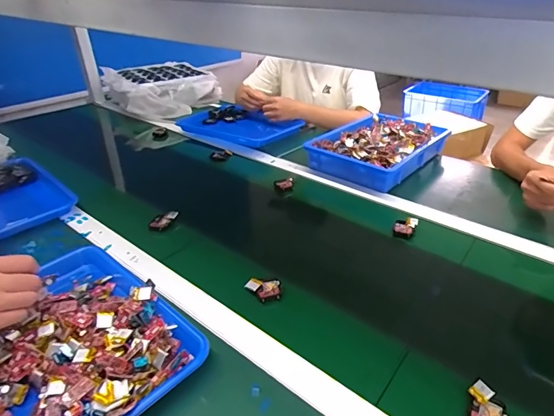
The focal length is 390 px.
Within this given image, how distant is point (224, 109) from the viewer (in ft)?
4.06

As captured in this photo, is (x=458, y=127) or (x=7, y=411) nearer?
(x=7, y=411)

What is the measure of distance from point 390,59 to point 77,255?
584mm

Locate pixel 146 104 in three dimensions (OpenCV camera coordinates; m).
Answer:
(-0.421, -0.338, 1.275)

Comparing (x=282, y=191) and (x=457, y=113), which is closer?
(x=282, y=191)

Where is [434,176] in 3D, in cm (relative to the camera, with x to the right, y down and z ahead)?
(40.4, -8.2, 95.2)

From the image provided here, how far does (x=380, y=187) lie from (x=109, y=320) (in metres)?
0.56

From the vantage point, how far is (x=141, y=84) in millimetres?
1270

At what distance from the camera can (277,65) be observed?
1298mm

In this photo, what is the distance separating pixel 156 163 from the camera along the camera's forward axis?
1.50m

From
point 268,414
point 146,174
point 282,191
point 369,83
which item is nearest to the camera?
point 268,414

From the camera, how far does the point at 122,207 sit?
153.6cm

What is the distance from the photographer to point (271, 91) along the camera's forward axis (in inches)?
53.03

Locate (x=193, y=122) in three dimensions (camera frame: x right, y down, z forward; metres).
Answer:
(-0.249, -0.258, 1.173)

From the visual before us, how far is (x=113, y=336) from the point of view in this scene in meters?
0.50

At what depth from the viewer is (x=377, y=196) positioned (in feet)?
2.66

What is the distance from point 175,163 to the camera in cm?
154.4

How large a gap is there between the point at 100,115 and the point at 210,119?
0.51 meters

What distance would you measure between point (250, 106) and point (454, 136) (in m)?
1.63

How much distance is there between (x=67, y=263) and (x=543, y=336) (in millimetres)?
1003

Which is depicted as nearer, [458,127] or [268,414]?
[268,414]

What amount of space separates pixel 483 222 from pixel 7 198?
3.272 feet

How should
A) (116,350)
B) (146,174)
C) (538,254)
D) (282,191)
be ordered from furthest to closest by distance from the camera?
(146,174) → (282,191) → (538,254) → (116,350)
